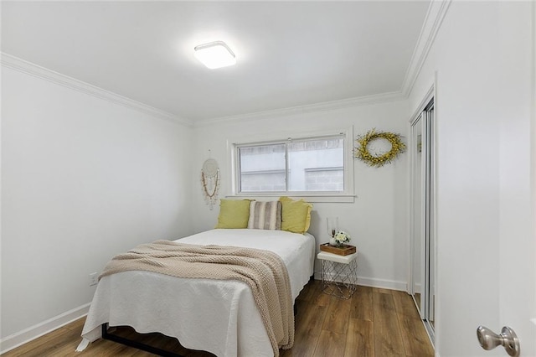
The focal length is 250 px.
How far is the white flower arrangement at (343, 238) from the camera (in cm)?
296.5
